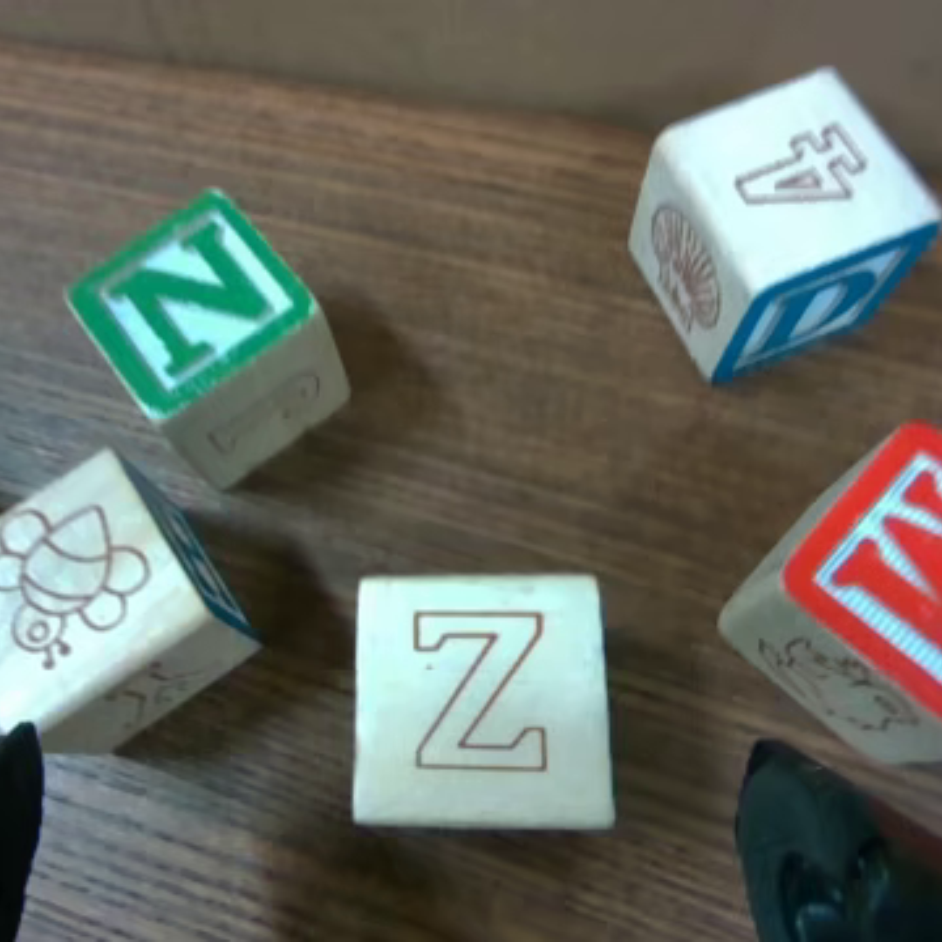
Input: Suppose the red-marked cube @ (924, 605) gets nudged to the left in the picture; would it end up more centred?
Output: Yes.
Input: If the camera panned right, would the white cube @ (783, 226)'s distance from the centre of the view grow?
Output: No.
